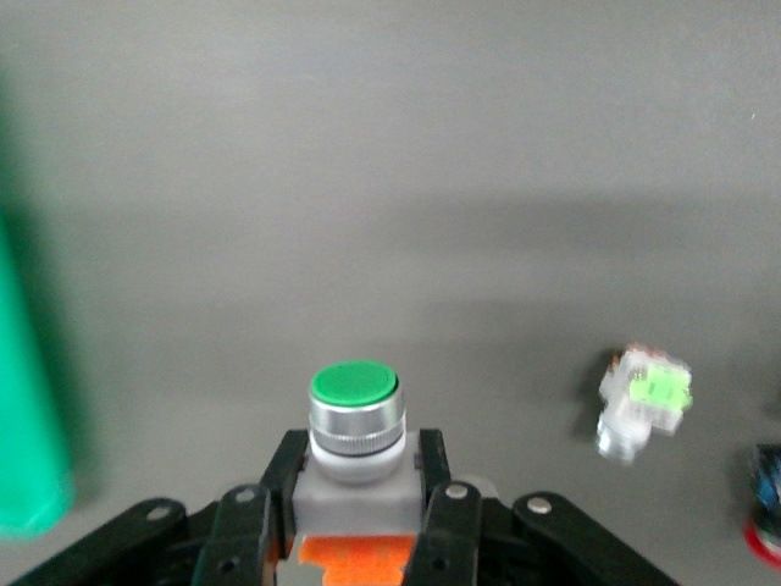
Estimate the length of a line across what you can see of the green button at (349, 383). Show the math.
Real span ≈ 2.4 cm
Endpoints: (311, 383), (397, 383)
Span in the image = 397 - 311 = 86 px
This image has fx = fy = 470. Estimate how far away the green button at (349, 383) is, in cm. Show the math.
Depth = focal length × real span / span in the image = 470 × 2.4 / 86 = 13.1 cm
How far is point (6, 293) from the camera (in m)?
0.27
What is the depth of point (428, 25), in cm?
23.5
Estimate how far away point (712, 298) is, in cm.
27.6
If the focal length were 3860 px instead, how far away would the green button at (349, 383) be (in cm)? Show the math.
Depth = focal length × real span / span in the image = 3860 × 2.4 / 86 = 107.7 cm
